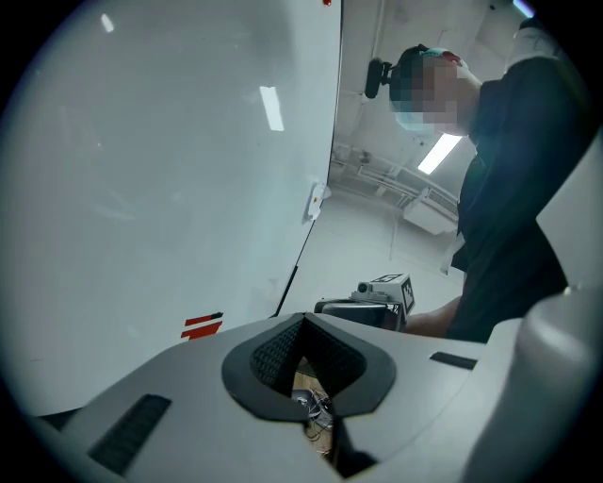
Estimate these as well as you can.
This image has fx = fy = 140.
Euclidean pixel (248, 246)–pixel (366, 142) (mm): 2277
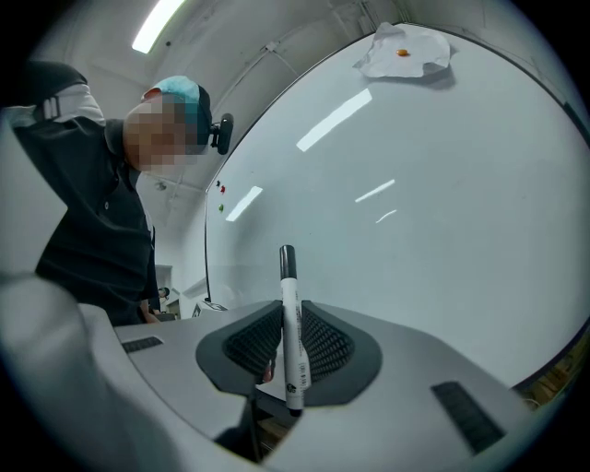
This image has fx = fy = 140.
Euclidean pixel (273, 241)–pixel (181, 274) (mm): 3334
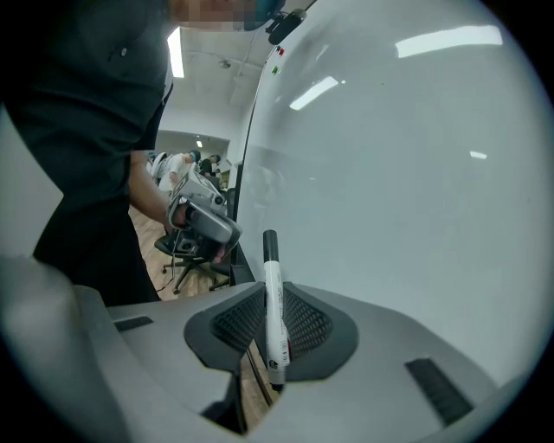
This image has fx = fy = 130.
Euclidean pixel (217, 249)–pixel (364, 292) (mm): 209
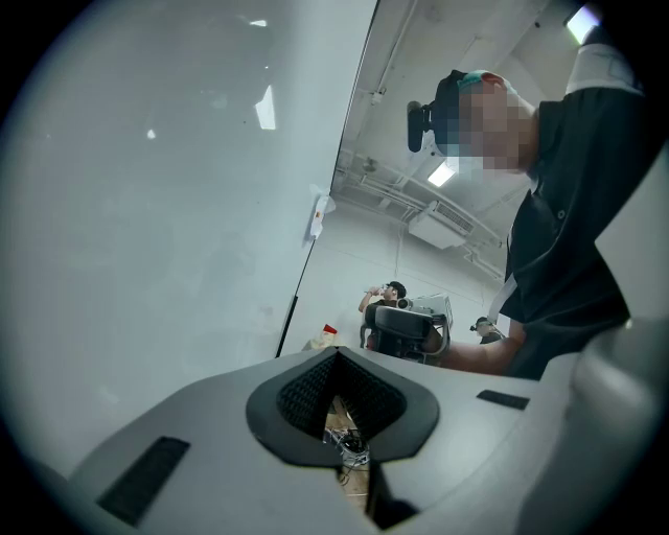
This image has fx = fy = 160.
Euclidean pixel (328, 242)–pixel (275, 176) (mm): 2265
